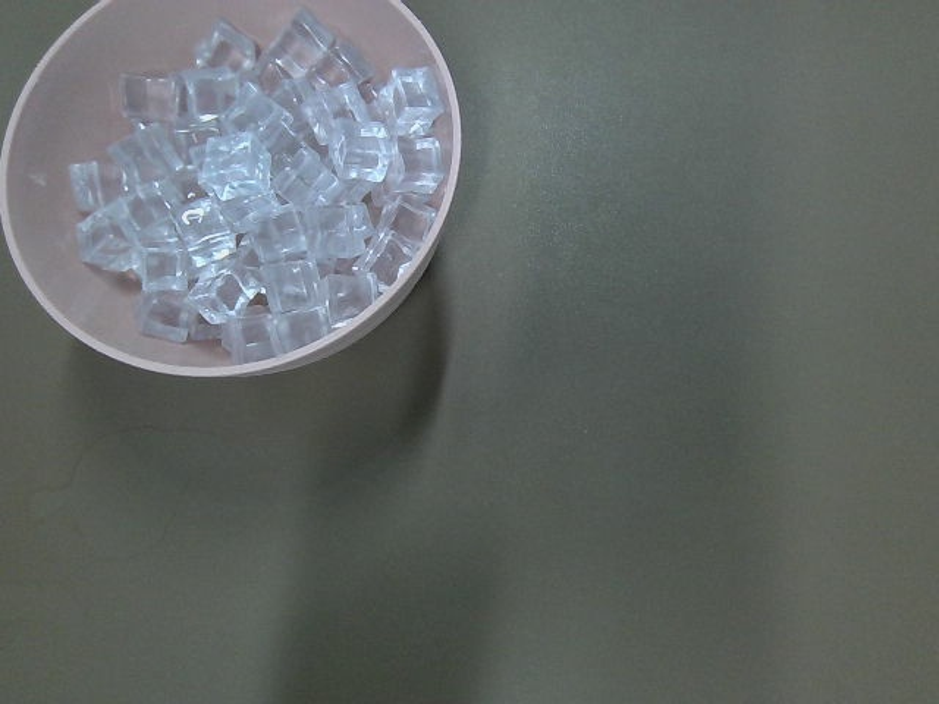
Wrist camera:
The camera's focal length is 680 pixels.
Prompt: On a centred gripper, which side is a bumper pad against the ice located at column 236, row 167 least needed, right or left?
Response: right

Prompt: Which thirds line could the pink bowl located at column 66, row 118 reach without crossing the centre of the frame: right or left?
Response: left

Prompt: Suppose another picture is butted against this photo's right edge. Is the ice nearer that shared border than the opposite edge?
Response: no

